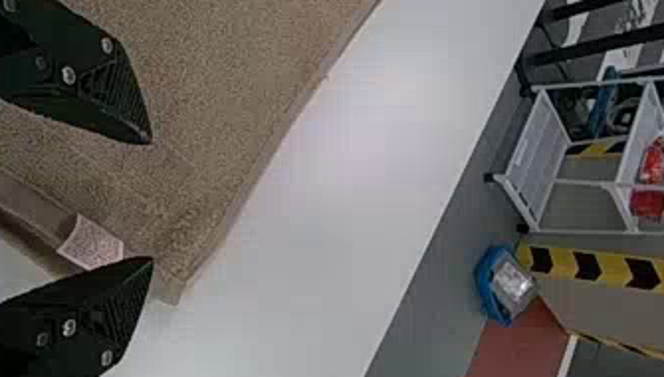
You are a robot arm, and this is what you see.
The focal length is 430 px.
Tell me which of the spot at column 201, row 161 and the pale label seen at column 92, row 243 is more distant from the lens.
The spot at column 201, row 161.
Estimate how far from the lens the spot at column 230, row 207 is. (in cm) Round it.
26 centimeters.
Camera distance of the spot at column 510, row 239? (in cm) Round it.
207 centimeters.
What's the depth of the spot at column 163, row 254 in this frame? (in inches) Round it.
9 inches.
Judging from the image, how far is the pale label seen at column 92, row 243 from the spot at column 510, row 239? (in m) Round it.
2.10 meters.
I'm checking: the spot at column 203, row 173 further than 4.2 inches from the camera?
Yes.
